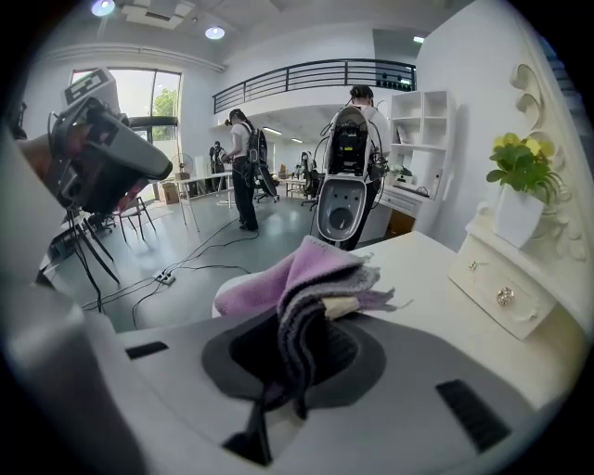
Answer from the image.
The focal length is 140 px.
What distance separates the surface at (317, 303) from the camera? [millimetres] 73 mm
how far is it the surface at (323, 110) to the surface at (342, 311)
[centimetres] 415.9 cm
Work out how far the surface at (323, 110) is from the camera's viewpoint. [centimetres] 275.5 cm
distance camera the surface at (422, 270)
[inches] 6.7 in
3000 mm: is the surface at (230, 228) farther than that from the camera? no
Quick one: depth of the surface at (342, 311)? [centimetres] 6.9 cm
